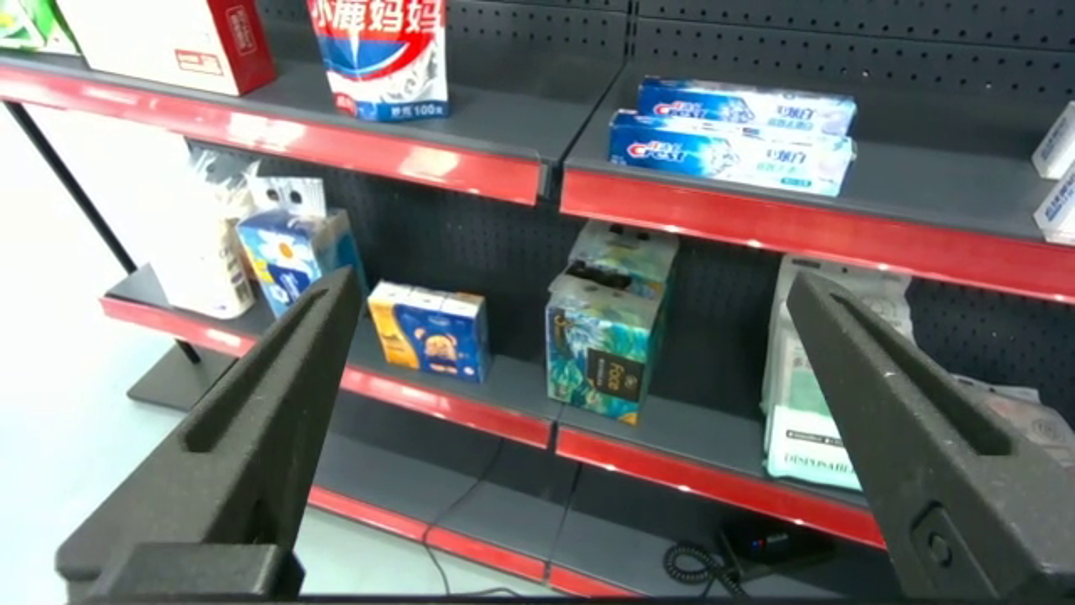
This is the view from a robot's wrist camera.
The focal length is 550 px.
What is the true length of the blue-and-white boxes at (729,152), not its size in pixels? [metres] A rough figure will do. Just the number.
0.20
Grasp planning: width of the blue-and-white boxes at (729,152)? [metres] A rough figure will do. Just the number.
0.05
Of the teal box at (600,336) and the blue-and-white boxes at (729,152), which lies nearer to the camera?
blue-and-white boxes
